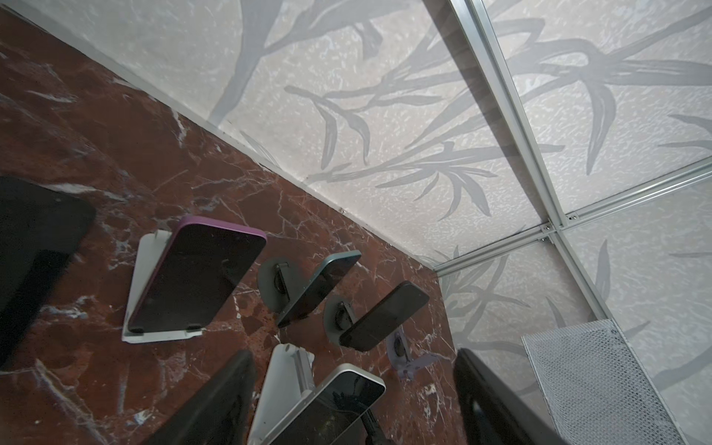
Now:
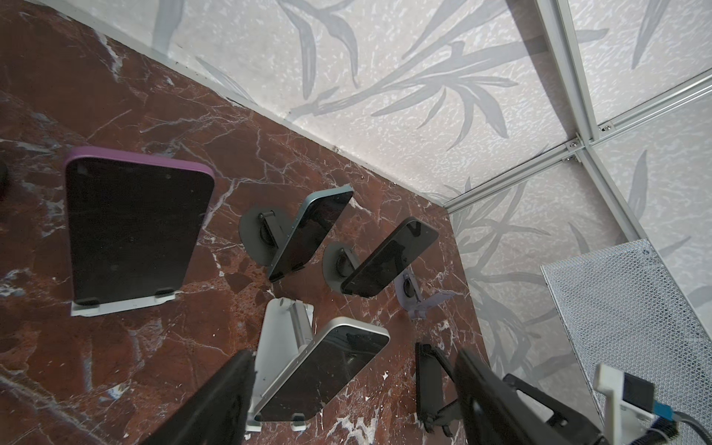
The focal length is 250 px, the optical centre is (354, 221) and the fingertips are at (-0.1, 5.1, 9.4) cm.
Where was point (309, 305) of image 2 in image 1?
[311, 354]
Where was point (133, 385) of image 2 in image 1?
[155, 413]
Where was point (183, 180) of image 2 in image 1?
[246, 241]
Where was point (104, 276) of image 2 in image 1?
[157, 308]
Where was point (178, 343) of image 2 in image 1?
[196, 377]
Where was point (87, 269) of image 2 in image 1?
[148, 302]
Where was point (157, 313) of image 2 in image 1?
[183, 347]
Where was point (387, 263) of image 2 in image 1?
[382, 320]
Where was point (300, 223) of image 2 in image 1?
[315, 278]
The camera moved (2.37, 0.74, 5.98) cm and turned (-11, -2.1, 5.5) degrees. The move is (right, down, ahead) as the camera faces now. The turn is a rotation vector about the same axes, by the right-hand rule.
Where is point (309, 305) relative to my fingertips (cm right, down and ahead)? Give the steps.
Match in image 1: (311, 354)
Lens distortion: small, but non-square pixels can throw off triangulation
Depth by eye ≈ 32.8 cm
Right of the camera ≈ -5.9 cm
Down from the camera ≈ 10.3 cm
Offset = (right, down, depth) − fingertips = (-5.9, 10.3, 32.8) − (-0.1, 5.1, 9.4) = (-5.8, 5.2, 23.4) cm
Would closing now pinch that exact spot? no
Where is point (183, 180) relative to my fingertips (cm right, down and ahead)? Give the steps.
Match in image 1: (246, 241)
Lens distortion: small
With the camera's turn undone = (246, 241) rotated by (11, 2.1, -5.5) degrees = (257, 203)
Disparity in x = 257 − 183 = 74 px
Pixels from centre = 257 − 354 = -97 px
Depth = (focal length × move right − pixels from centre × move ahead) ÷ disparity = (250 × 2.37 − (-97) × 5.98) ÷ 74 = (592.5 − (-580.06)) ÷ 74 = 1172.56 ÷ 74 = 15.8 cm
Right of the camera = (x − centre x) × depth ÷ focal length = (183 − 354) × 15.8 ÷ 250 = -10.8 cm
Down from the camera = (y − centre y) × depth ÷ focal length = (180 − 221) × 15.8 ÷ 250 = -2.6 cm
Offset = (right, down, depth) − fingertips = (-10.8, -2.6, 15.8) − (-0.1, 5.1, 9.4) = (-10.7, -7.7, 6.4) cm
Would closing now pinch that exact spot? no
